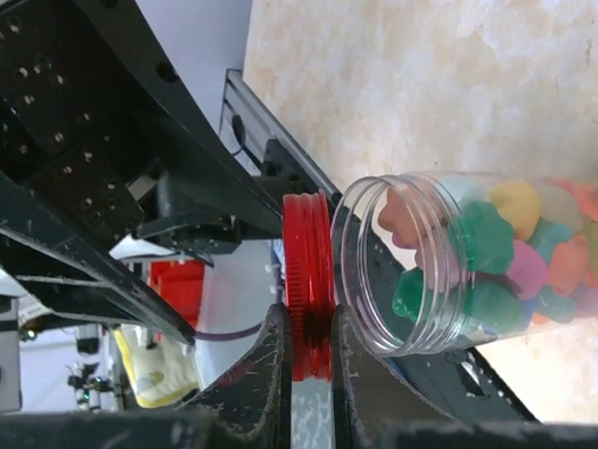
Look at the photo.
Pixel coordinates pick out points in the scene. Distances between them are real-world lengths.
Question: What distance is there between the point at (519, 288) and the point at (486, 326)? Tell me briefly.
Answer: Somewhere around 0.016 m.

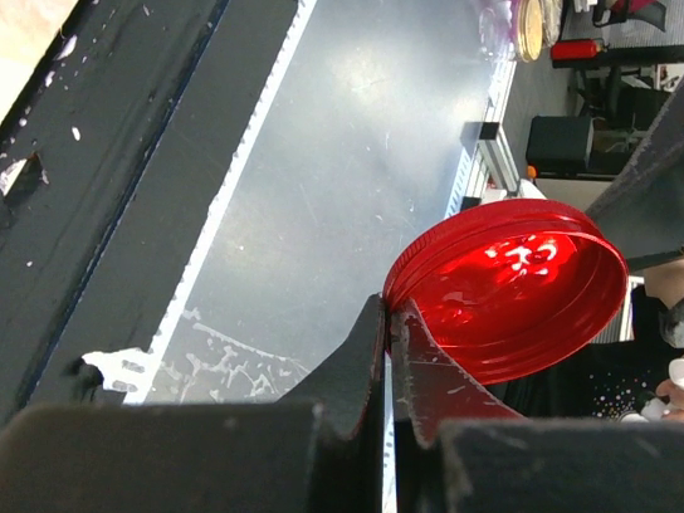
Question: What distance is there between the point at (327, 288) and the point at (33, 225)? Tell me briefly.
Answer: Somewhere around 0.249 m.

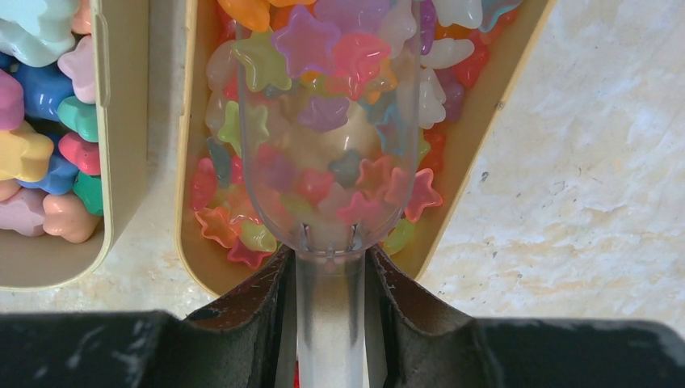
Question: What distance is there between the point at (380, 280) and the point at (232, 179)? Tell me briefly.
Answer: Somewhere around 0.077 m.

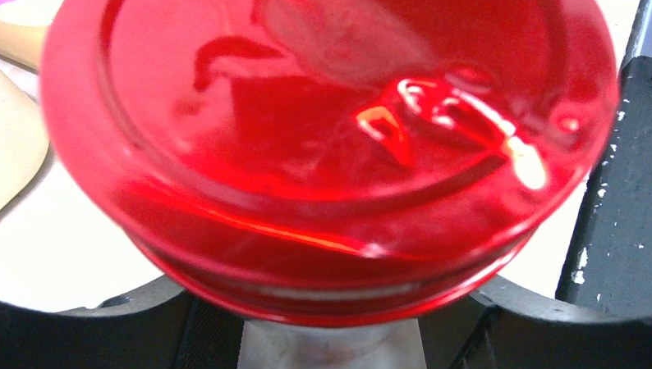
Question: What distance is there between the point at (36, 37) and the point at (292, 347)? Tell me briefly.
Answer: Somewhere around 0.181 m.

